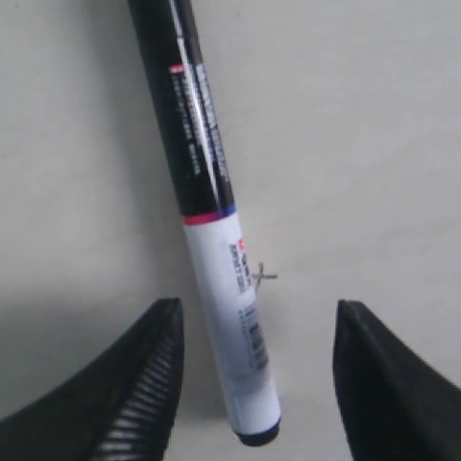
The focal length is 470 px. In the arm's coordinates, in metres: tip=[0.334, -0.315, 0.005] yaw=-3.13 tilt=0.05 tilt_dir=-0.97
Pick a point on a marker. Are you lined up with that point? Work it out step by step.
Marker: pixel (165, 26)
Where the gripper would land: (265, 309)
Offset right in the picture ≈ -0.023 m
Offset up in the picture ≈ 0.073 m
Picture right, in the arm's axes = (cos(yaw), sin(yaw)) = (cos(-3.13), sin(-3.13)) = (-1.000, -0.012)
Picture up, in the arm's axes = (-sin(yaw), cos(yaw)) = (0.012, -1.000)
Move = offset right × picture right + offset up × picture up = -0.023 × (-1.000, -0.012) + 0.073 × (0.012, -1.000) = (0.024, -0.073) m
Target = tip + move = (0.334, -0.315) + (0.024, -0.073) = (0.358, -0.388) m
Distance to move = √(0.024² + (-0.073)²) = 0.077 m
Lined up (within 0.02 m)? 0.077 ≥ 0.02, so no
